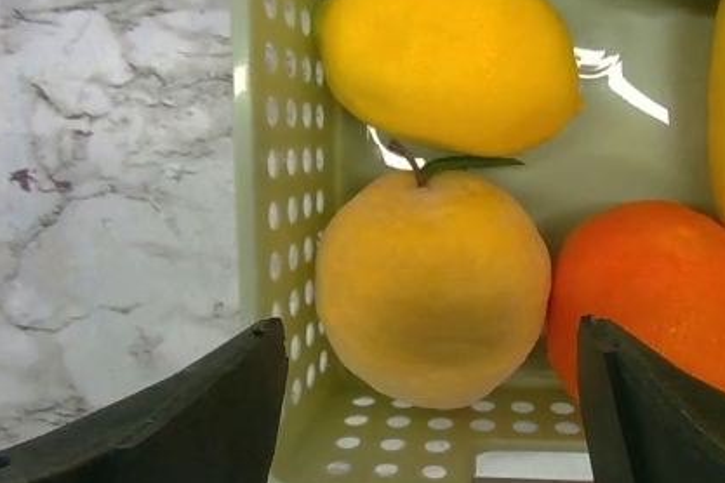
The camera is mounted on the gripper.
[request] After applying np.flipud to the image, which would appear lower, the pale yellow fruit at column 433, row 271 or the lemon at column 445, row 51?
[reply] the lemon
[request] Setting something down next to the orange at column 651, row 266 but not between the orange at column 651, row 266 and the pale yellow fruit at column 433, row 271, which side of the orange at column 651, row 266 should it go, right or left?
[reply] right
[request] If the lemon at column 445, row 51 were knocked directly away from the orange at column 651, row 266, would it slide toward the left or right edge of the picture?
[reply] left
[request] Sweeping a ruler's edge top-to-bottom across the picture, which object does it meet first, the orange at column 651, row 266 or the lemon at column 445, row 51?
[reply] the lemon
